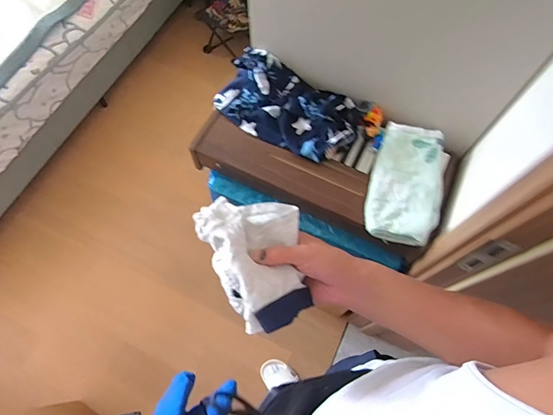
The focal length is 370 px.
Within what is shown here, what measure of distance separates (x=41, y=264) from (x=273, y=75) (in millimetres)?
1341

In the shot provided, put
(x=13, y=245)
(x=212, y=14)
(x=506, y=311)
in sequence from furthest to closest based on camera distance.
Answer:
(x=212, y=14)
(x=13, y=245)
(x=506, y=311)

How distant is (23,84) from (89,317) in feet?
2.940

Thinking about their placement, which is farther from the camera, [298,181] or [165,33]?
[165,33]

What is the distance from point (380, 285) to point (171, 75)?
67.79 inches

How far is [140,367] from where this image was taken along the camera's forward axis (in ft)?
4.540

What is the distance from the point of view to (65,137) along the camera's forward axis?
1679mm

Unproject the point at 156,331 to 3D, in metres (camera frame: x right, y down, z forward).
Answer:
(-0.465, 0.479, 1.435)

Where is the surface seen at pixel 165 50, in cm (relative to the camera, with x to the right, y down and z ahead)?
(-55.5, -78.9, 188.4)

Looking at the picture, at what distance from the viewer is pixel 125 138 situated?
1756mm

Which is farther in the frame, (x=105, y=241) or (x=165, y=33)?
(x=165, y=33)

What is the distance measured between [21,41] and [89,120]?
526 millimetres

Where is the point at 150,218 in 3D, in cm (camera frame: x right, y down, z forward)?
(-55.5, 4.6, 164.0)

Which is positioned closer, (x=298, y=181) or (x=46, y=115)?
(x=298, y=181)

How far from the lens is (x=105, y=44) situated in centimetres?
158.4

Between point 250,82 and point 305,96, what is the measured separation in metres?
0.140

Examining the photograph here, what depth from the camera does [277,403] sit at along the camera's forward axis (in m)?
0.484

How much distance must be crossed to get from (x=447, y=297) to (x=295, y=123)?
533mm

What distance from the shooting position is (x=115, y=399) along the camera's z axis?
1.336 meters

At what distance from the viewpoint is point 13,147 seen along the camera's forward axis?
1431 millimetres

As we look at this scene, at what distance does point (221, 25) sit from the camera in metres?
1.861

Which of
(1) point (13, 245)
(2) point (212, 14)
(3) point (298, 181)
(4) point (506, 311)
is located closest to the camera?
(4) point (506, 311)

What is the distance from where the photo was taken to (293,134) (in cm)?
83.8
